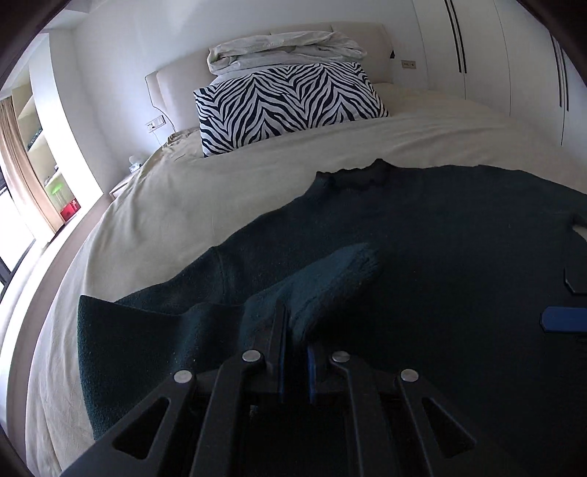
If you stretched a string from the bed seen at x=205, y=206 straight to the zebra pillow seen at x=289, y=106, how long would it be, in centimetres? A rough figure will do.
Roughly 44 cm.
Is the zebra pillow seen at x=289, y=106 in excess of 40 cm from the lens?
Yes.
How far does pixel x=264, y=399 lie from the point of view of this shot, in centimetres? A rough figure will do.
Roughly 6 cm.
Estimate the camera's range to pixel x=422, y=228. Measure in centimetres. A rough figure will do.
Roughly 20 cm.
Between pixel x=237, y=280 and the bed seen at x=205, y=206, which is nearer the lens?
Pixel x=237, y=280.
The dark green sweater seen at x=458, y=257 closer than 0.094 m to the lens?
No.
